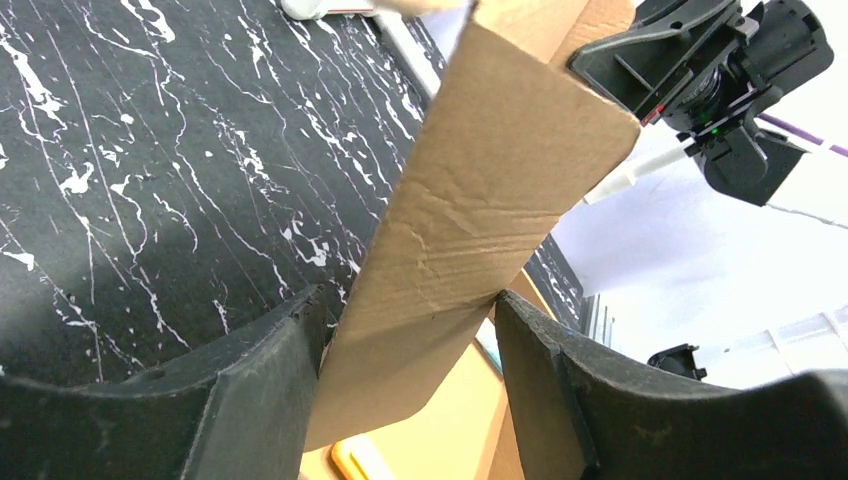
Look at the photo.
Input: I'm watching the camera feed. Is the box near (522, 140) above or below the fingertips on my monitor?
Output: In the image, the box near (522, 140) is above the fingertips.
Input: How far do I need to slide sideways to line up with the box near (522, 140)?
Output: 0.026 m to the right or so.
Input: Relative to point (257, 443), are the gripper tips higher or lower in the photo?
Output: In the photo, the gripper tips appear higher than point (257, 443).
